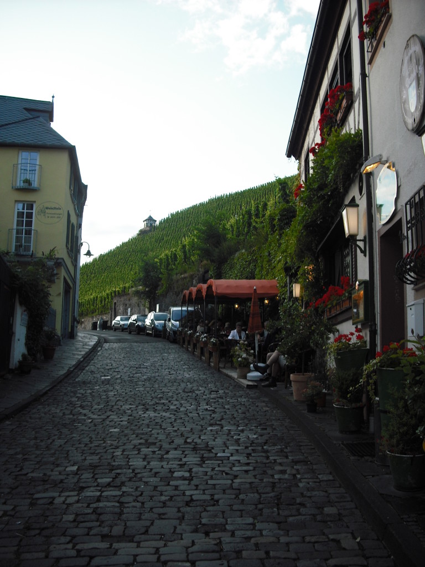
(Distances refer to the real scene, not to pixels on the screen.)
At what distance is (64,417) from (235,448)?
3308mm

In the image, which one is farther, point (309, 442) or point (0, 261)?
point (0, 261)

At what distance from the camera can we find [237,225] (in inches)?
1543

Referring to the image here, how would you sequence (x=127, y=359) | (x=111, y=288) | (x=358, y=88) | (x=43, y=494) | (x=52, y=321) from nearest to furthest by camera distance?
1. (x=43, y=494)
2. (x=358, y=88)
3. (x=127, y=359)
4. (x=52, y=321)
5. (x=111, y=288)

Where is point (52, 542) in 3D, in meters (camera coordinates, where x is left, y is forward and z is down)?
(1.08, 3.84, 1.74)

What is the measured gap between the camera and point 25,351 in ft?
49.5

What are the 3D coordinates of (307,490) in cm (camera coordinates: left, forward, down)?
(-85, 509, 185)

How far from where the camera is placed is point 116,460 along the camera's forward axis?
19.8 feet

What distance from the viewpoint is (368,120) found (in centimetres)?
879

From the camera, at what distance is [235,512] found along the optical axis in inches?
177

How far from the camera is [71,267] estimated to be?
2997 cm

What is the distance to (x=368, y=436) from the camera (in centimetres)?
670

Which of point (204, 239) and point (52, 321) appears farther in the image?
point (204, 239)

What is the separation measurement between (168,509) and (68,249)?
24593 mm

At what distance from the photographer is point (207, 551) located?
3.71m

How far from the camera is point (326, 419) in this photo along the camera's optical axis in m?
7.99

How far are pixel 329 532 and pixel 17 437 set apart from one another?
4.66 m

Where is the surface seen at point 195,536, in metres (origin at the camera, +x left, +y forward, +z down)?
(0.12, 3.98, 1.77)

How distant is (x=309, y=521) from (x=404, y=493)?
0.79 meters

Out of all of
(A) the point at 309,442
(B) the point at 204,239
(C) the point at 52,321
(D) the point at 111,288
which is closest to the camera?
(A) the point at 309,442

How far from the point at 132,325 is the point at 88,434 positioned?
33225 millimetres

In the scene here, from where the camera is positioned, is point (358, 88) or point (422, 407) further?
point (358, 88)

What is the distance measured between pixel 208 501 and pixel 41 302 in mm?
11499
